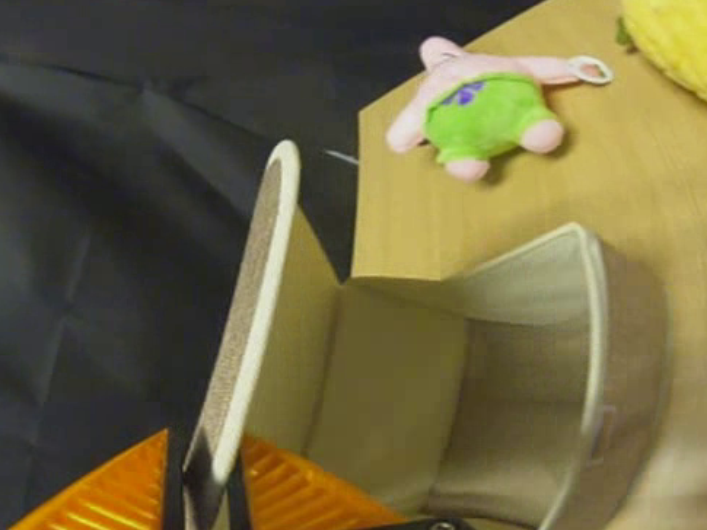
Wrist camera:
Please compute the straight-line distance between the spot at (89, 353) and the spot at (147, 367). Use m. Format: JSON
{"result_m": 0.131}

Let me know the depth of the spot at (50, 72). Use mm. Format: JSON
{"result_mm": 790}

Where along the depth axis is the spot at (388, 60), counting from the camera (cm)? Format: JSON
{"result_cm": 87.4}

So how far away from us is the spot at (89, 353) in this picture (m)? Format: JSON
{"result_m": 0.827}

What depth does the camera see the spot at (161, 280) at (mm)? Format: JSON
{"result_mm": 953}

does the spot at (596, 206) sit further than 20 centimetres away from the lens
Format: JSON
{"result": true}

